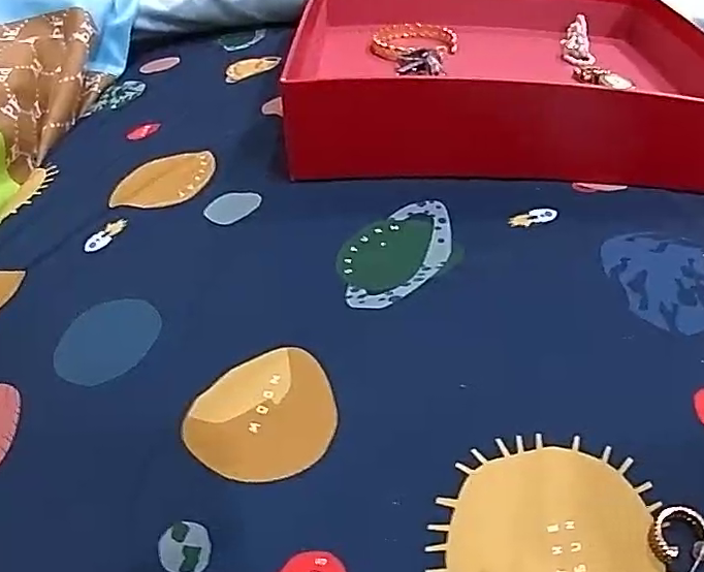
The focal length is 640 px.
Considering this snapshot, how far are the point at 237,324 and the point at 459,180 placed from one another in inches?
4.86

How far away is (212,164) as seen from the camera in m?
0.302

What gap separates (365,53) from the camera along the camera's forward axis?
40.7cm

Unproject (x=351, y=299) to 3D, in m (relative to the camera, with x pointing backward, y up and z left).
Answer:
(-0.220, -0.005, 0.000)

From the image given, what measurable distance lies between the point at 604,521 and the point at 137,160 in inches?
10.88

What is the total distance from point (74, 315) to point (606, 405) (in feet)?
0.624

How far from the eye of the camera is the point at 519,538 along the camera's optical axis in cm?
14.9

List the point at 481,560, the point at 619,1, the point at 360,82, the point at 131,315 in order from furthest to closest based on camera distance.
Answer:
the point at 619,1, the point at 360,82, the point at 131,315, the point at 481,560

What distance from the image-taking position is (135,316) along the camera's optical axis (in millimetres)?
221

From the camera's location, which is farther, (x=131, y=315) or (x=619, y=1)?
(x=619, y=1)

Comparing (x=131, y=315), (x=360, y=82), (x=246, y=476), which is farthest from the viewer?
(x=360, y=82)

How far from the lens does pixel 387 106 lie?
0.840 ft

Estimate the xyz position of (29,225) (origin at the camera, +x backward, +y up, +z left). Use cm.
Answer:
(-28.2, 3.6, 15.6)

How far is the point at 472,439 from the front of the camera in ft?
0.570

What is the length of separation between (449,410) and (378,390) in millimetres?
22

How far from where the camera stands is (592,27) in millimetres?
443

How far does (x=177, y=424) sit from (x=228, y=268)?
0.239 ft

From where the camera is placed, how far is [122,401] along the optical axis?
19.1 centimetres

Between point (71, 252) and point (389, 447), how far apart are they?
0.555 ft

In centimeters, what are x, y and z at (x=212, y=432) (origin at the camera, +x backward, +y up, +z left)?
(-17.9, -4.1, 4.1)

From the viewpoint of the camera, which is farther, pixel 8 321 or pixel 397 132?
pixel 397 132

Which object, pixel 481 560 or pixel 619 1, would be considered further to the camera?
pixel 619 1

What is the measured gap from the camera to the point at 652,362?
193mm
